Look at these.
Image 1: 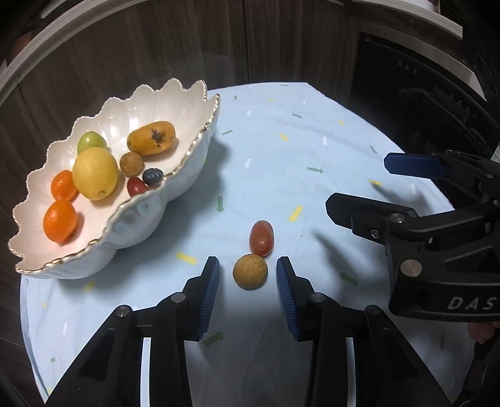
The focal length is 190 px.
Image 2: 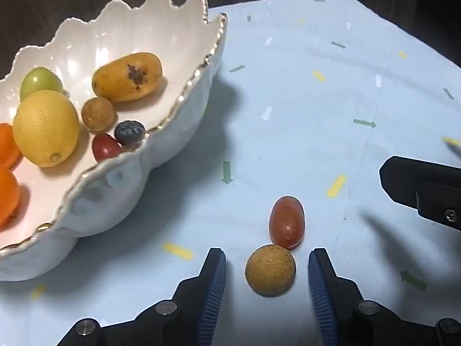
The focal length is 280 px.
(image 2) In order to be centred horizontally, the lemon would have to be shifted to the right.
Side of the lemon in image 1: left.
